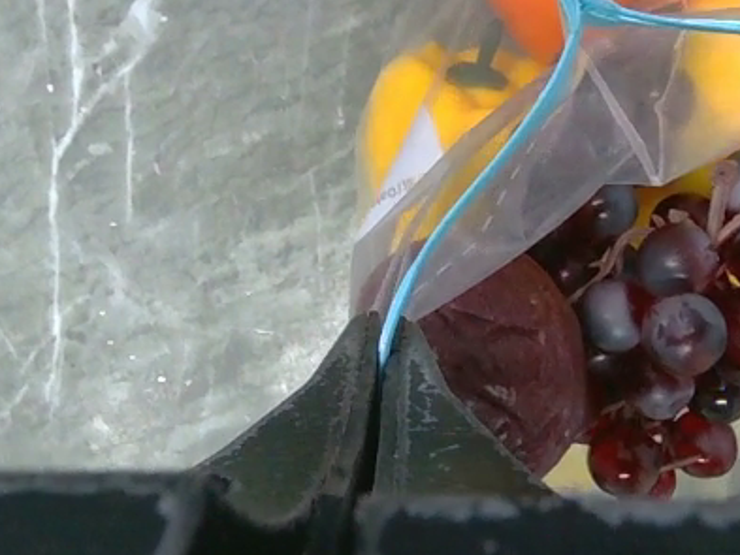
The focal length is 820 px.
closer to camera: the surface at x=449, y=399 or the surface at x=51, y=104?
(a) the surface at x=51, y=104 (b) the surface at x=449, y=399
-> (b)
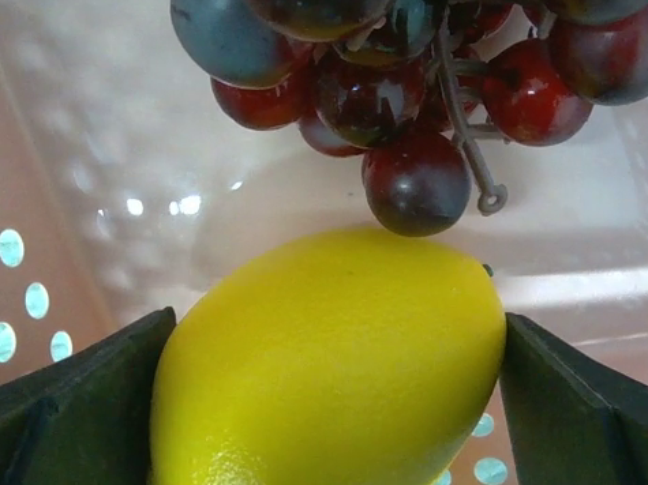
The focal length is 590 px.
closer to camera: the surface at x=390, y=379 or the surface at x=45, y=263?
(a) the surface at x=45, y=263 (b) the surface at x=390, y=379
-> (b)
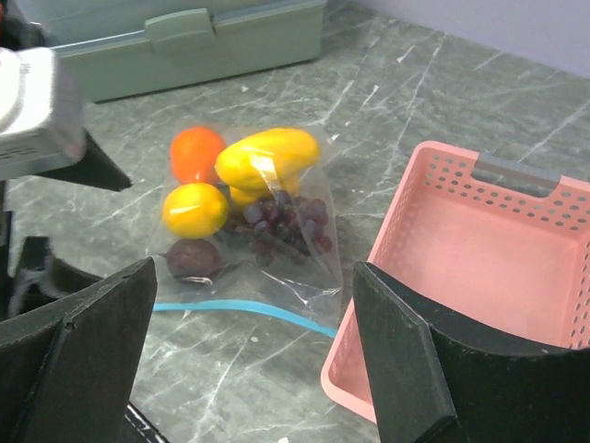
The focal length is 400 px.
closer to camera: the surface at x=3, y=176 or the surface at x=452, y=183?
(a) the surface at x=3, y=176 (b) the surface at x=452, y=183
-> (a)
